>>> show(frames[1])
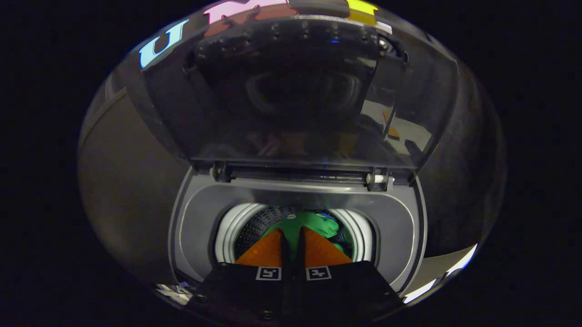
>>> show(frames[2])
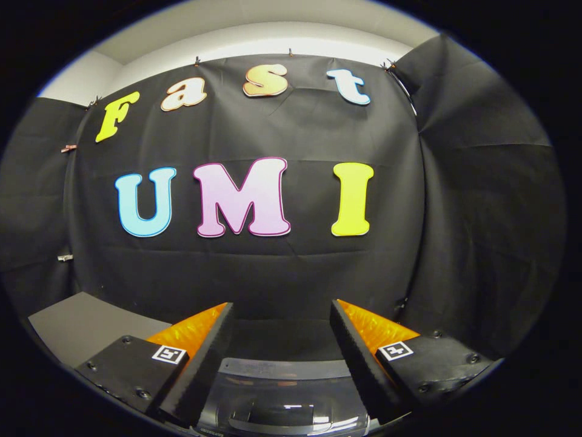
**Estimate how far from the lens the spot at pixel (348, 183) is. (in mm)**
~730 millimeters

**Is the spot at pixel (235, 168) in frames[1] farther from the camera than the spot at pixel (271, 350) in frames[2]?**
No

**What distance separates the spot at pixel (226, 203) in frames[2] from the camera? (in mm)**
~698 millimeters

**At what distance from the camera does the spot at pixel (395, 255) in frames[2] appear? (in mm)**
~764 millimeters

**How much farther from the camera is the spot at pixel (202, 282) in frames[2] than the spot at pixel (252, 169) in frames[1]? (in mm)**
519 millimeters

